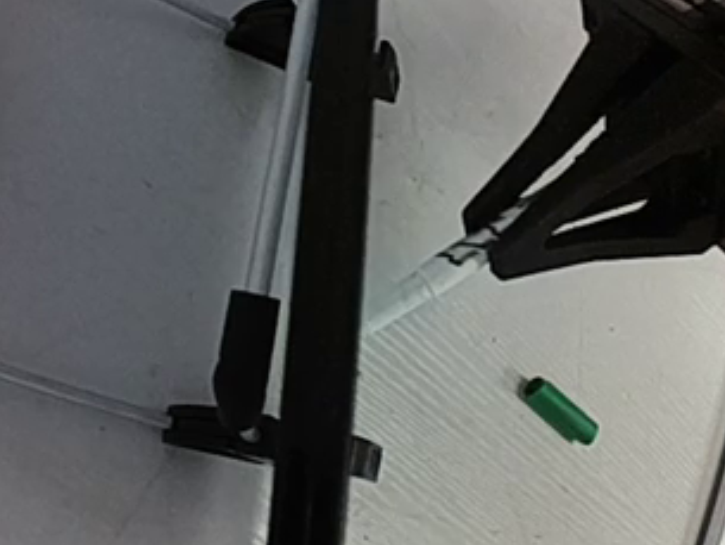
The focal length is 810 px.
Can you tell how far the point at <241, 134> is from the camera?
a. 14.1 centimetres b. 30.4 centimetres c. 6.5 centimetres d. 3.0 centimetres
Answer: b
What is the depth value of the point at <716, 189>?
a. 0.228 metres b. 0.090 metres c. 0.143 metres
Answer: a
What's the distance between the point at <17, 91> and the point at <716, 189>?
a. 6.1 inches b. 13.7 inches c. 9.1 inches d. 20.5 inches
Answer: c
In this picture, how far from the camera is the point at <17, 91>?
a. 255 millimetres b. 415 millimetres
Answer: a
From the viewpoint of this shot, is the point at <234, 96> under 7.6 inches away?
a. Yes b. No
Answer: b
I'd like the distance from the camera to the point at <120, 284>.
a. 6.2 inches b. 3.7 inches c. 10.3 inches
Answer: c
